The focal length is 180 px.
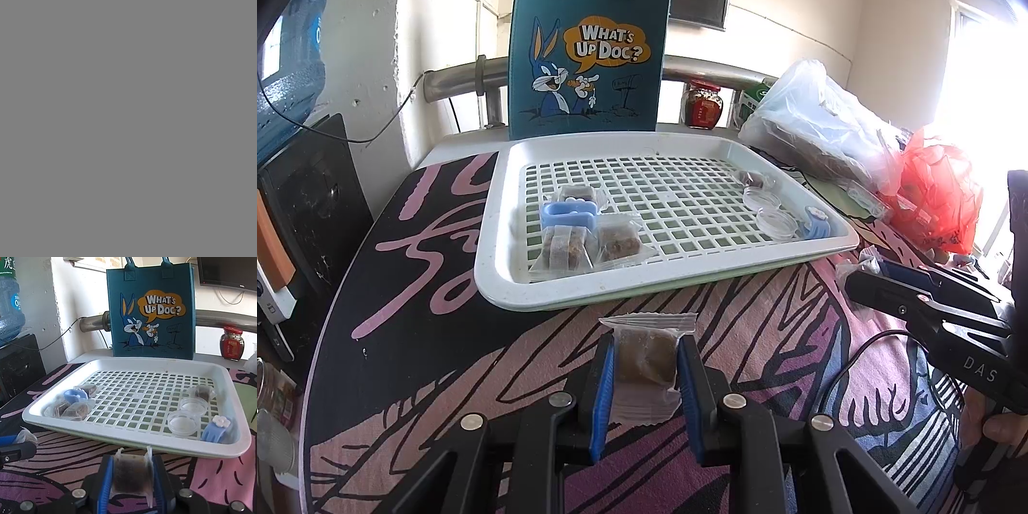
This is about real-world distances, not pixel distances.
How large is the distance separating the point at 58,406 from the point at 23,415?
0.199 ft

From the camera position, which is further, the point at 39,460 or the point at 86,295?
the point at 86,295

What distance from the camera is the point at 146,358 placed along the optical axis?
1.299 ft

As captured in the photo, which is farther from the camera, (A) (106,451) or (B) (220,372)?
(B) (220,372)

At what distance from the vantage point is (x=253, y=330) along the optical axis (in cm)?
45.8

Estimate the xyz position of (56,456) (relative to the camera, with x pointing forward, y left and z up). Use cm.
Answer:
(20.2, 9.6, -8.9)

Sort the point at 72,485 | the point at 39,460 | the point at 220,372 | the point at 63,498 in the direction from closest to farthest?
the point at 63,498 → the point at 72,485 → the point at 39,460 → the point at 220,372

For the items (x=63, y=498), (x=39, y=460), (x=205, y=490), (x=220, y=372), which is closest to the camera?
(x=63, y=498)

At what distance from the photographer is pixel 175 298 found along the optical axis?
1.463ft

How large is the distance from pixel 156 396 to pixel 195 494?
0.730 feet

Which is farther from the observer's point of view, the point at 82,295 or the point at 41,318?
the point at 82,295

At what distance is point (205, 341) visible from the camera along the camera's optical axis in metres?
1.493

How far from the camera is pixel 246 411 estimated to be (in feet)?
0.790

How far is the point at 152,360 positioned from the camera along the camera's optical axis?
1.261ft

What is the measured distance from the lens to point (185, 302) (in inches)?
17.09

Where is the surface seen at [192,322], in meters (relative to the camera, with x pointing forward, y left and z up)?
(0.446, -0.174, 0.182)

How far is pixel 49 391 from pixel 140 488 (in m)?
0.253

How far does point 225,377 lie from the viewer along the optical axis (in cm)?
28.5

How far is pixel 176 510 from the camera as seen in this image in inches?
2.44

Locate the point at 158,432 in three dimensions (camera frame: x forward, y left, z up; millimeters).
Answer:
(207, -37, -57)

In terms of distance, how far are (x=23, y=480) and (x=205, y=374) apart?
1.213 ft

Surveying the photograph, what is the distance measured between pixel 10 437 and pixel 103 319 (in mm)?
539

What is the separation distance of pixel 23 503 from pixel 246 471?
0.673ft
